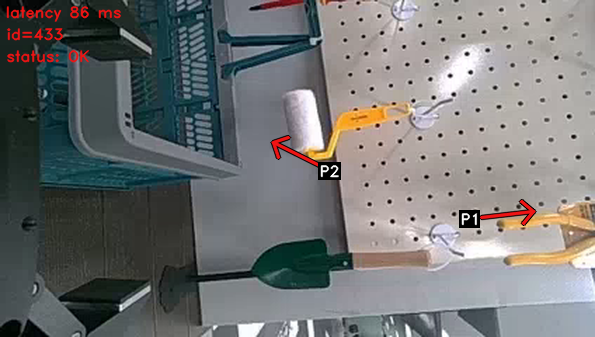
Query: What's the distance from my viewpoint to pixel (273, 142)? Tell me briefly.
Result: From where the picture was taken, pixel (273, 142) is about 517 millimeters away.
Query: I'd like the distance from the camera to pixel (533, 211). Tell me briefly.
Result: In camera coordinates, pixel (533, 211) has a depth of 419 millimeters.
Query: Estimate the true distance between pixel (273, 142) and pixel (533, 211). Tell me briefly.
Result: Pixel (533, 211) lies at a distance from pixel (273, 142) of about 398 millimeters.
